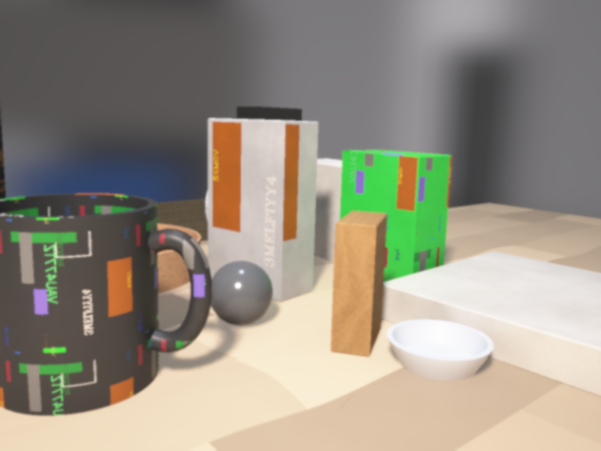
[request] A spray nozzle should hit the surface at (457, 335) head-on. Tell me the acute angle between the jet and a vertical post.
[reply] roughly 63 degrees
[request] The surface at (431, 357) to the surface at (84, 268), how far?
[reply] roughly 6 inches
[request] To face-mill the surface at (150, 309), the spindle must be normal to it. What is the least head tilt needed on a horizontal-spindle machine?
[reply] roughly 0 degrees
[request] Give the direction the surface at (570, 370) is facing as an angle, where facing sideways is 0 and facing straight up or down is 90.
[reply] roughly 0 degrees
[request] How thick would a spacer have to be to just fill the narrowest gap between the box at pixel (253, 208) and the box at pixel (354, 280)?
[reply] roughly 2 inches
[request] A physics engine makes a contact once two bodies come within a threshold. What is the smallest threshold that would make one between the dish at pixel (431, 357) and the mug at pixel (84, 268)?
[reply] roughly 4 inches
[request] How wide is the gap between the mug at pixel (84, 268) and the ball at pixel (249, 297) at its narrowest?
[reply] roughly 2 inches
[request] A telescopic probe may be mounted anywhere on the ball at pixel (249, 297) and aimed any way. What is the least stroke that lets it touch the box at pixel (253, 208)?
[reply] roughly 1 inch
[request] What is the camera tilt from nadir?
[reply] roughly 79 degrees
